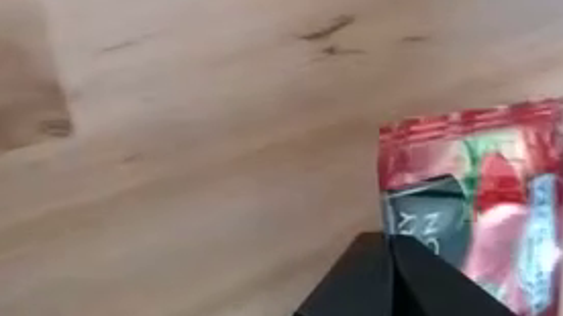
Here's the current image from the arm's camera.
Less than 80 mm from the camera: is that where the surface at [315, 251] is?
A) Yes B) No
B) No

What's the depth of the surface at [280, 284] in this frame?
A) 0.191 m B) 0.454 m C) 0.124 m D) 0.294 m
C) 0.124 m

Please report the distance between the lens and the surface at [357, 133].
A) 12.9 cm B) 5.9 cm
A) 12.9 cm

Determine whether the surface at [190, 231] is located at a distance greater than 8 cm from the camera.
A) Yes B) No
A) Yes

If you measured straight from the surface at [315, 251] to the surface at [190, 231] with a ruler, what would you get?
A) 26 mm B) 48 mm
A) 26 mm

